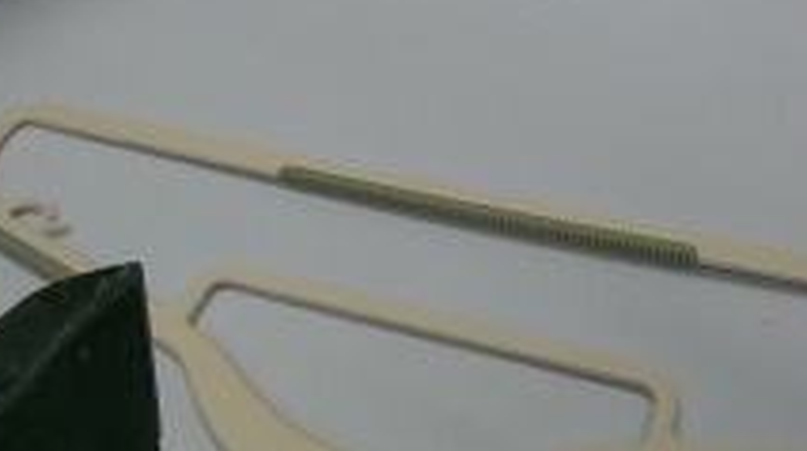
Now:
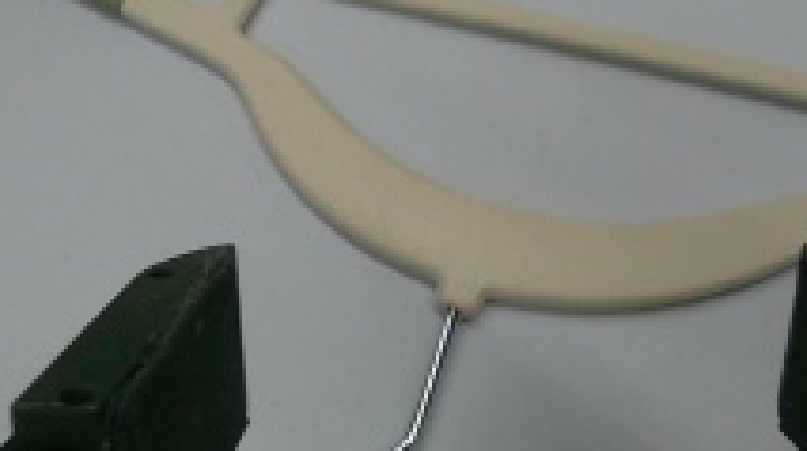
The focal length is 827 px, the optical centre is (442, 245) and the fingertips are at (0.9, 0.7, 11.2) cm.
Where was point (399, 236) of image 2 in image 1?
out of view
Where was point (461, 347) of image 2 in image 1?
out of view
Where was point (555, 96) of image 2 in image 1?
[416, 372]
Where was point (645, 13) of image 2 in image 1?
[489, 306]
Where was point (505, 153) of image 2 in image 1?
[375, 416]
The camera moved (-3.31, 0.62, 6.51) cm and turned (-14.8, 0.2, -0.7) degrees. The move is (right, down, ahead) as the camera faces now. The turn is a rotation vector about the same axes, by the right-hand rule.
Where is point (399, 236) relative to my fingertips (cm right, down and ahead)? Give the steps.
In image 1: out of view, so can't triangulate
Depth by eye ≈ 16.1 cm
Right of the camera = (x − centre x) × depth / focal length = (399 − 442) × 16.1 / 827 = -0.8 cm
Down from the camera = (y − centre y) × depth / focal length = (236 − 245) × 16.1 / 827 = -0.2 cm
Offset = (right, down, depth) − fingertips = (-0.8, -0.2, 16.1) − (0.9, 0.7, 11.2) = (-1.7, -0.9, 4.9) cm
Is that point where the fingertips would close? no
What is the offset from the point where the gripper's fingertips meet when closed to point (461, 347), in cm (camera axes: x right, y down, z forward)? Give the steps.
In image 1: out of view, so can't triangulate
Depth by eye ≈ 15.1 cm
Right of the camera = (x − centre x) × depth / focal length = (461 − 442) × 15.1 / 827 = 0.3 cm
Down from the camera = (y − centre y) × depth / focal length = (347 − 245) × 15.1 / 827 = 1.9 cm
Offset = (right, down, depth) − fingertips = (0.3, 1.9, 15.1) − (0.9, 0.7, 11.2) = (-0.6, 1.2, 3.9) cm
Is that point where the fingertips would close? no
